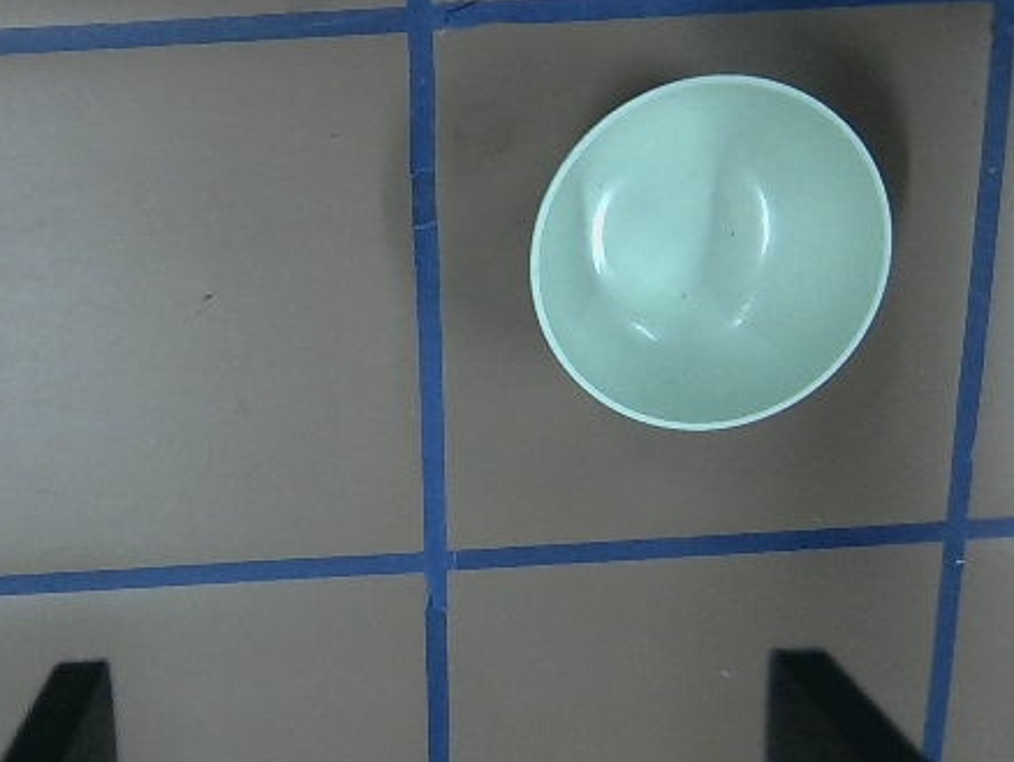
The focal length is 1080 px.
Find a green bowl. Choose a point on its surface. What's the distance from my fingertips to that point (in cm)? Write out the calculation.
Where the fingertips would meet: at (433, 679), depth ≈ 16.0 cm
Green bowl: at (711, 244), depth ≈ 45.0 cm
Forward = object depth - fingertip depth = 45.0 - 16.0 = 29.0 cm
Right of the fingertips ≈ 13.7 cm
Down from the fingertips ≈ -7.8 cm
Straight-line distance = √(forward² + right² + down²) = √(29.0² + 13.7² + (-7.8)²) = 33.0 cm
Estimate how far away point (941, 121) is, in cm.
44.3
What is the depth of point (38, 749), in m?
0.122
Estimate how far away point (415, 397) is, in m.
0.468
